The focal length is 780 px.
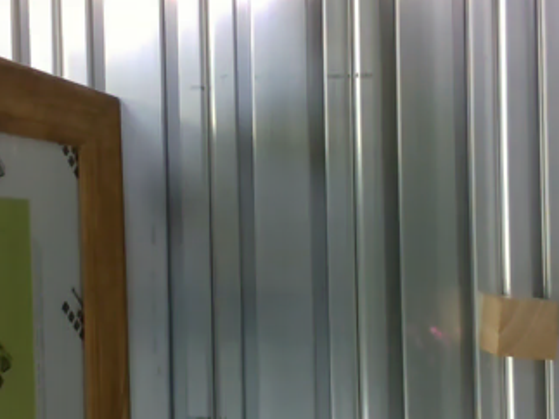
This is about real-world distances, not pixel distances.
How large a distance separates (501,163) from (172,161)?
7.11 inches

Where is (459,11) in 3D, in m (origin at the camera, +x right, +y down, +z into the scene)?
(0.098, -0.108, 0.436)

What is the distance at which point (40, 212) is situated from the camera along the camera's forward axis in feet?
1.195

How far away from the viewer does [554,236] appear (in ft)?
1.429

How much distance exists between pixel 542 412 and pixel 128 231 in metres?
0.248

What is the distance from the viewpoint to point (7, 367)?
0.334m

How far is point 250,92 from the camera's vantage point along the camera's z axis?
0.430 m

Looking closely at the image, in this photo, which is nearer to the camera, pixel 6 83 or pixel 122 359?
pixel 6 83

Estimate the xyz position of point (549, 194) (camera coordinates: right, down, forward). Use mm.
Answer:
(148, -8, 436)

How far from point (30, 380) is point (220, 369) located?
11.2cm

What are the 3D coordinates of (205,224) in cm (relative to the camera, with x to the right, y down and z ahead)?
(-4.1, 0.8, 42.7)

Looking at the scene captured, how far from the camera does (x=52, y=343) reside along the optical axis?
0.369 m

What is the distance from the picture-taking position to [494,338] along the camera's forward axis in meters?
0.409

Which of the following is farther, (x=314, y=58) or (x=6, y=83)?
(x=314, y=58)

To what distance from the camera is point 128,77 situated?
0.427 metres

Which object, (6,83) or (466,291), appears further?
(466,291)

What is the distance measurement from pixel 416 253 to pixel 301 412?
4.24 inches

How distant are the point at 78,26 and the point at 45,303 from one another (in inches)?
6.14

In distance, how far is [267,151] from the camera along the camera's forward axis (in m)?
0.430

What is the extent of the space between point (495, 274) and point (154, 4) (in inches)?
9.38

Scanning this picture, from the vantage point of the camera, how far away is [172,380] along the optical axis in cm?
42.5
